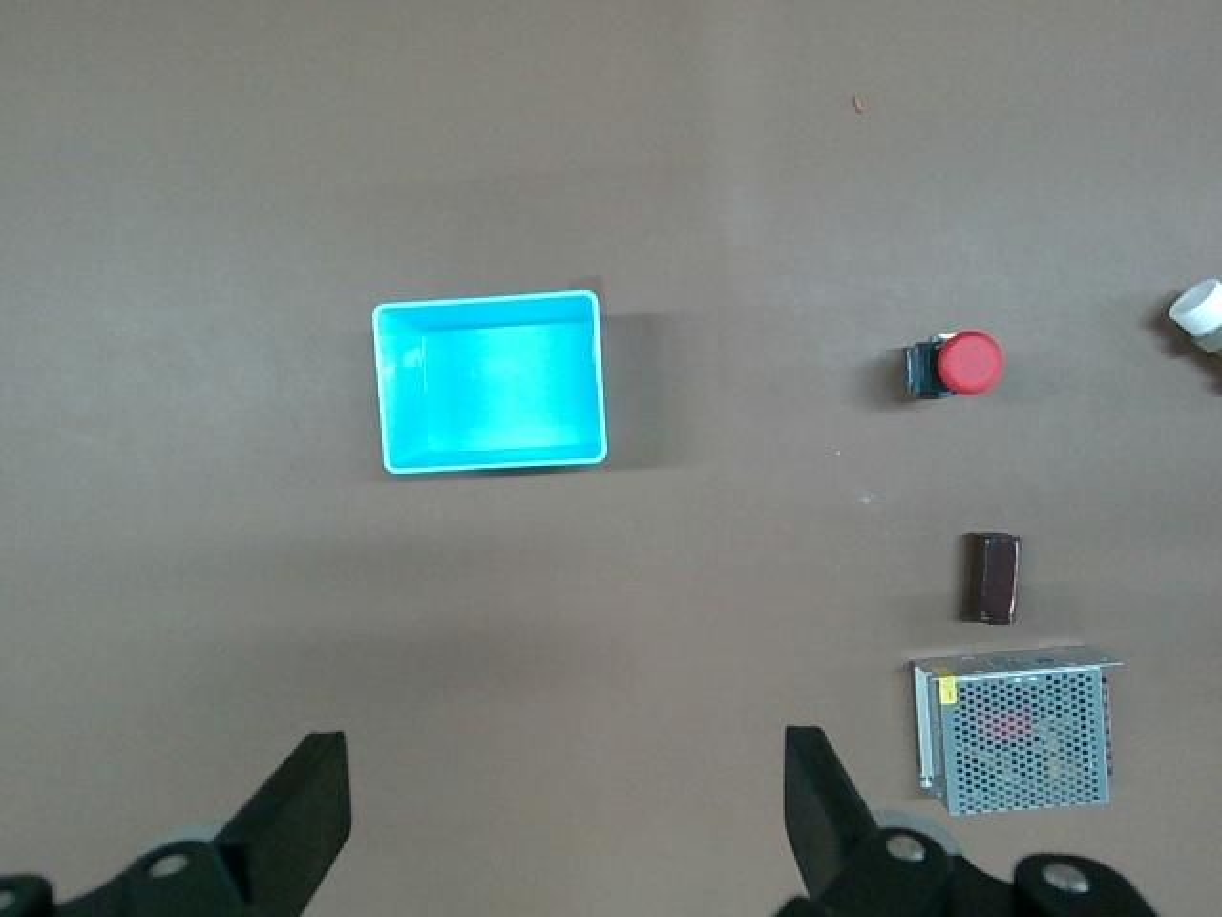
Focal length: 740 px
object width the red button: 3.9 cm
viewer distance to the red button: 45.2 cm
